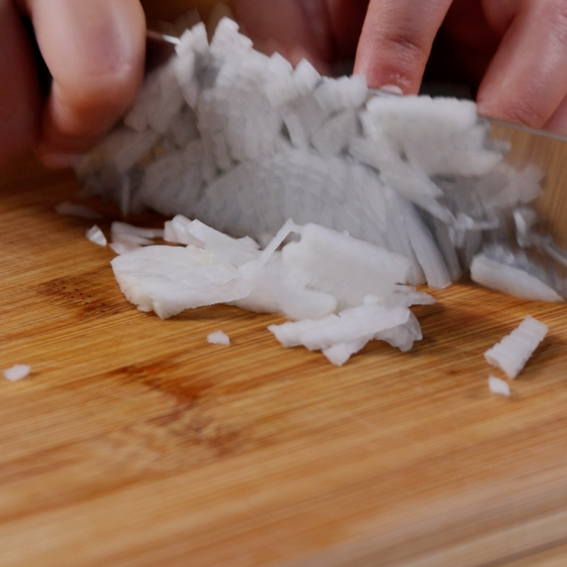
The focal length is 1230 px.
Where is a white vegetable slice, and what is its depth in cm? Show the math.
Pixel: (340, 327)
Opposite edges: (278, 338), (411, 314)
Apparent size = √((411 - 278)² + (338 - 314)²) = 135 px
Physical size ≈ 3.7 cm
Depth = focal length · physical size / apparent size = 1230 · 3.7 / 135 = 33.7 cm
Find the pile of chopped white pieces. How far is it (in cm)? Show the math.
Pixel: (281, 283)
Opposite edges: (116, 257), (431, 302)
Apparent size = √((431 - 116)² + (302 - 257)²) = 318 px
Physical size ≈ 9.0 cm
Depth = focal length · physical size / apparent size = 1230 · 9.0 / 318 = 34.8 cm
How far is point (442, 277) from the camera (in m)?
0.364
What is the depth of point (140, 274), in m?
0.358
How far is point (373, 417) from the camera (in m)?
0.308
